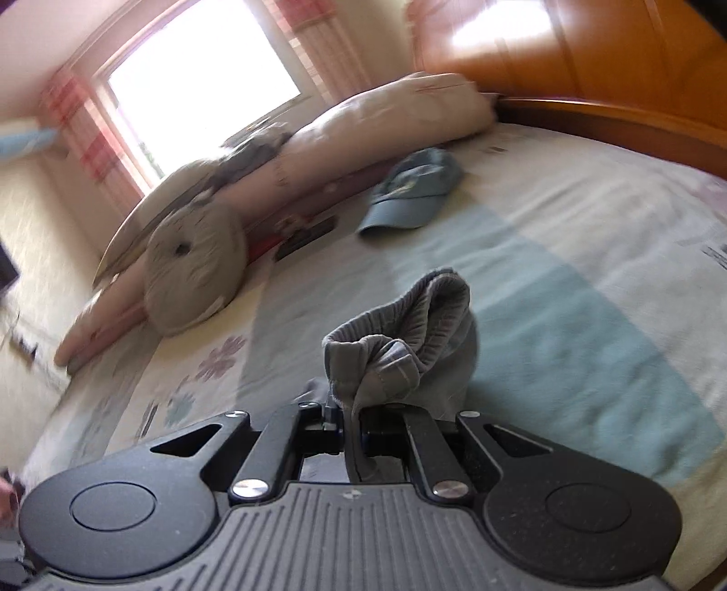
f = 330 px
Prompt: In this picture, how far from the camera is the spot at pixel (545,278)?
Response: Maybe 0.291 m.

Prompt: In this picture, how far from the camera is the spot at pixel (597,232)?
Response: Maybe 0.292 m.

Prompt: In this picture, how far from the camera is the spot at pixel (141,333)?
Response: Maybe 0.916 m.

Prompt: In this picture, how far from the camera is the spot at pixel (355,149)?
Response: Maybe 0.760 m.

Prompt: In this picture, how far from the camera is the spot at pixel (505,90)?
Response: Maybe 0.722 m.

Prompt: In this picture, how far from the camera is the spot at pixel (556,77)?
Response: Maybe 0.490 m.

